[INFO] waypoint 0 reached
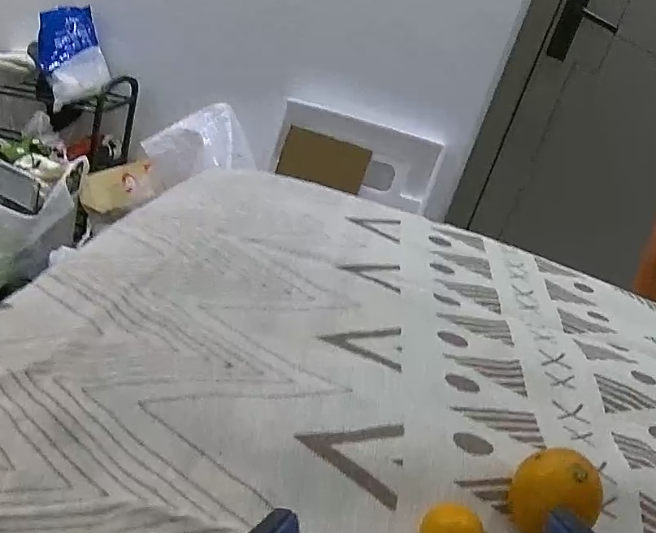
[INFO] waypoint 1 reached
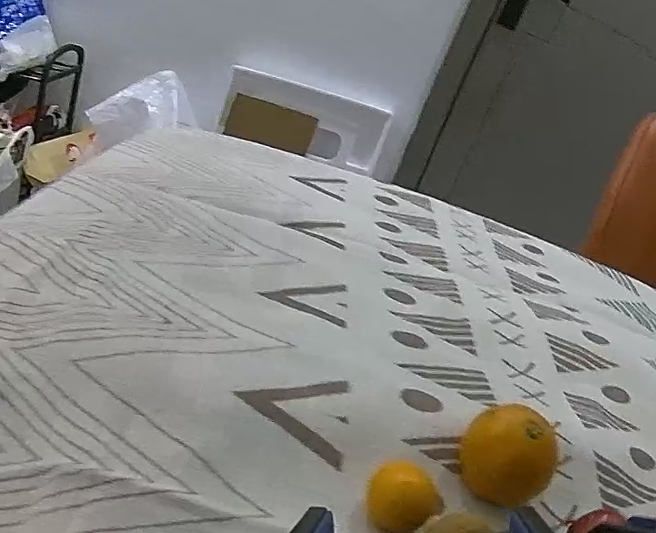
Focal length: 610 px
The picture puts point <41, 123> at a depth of 160 cm.
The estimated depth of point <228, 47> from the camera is 162 cm.
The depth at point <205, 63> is 164 cm.
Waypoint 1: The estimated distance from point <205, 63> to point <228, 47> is 8 cm.
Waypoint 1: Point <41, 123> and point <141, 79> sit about 32 cm from each other.
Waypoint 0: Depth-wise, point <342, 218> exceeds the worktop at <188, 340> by 19 cm.
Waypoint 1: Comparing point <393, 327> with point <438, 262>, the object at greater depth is point <438, 262>.
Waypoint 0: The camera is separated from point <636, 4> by 139 cm.
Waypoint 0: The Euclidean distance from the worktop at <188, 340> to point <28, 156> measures 149 cm.
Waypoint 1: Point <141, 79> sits 167 cm from the camera.
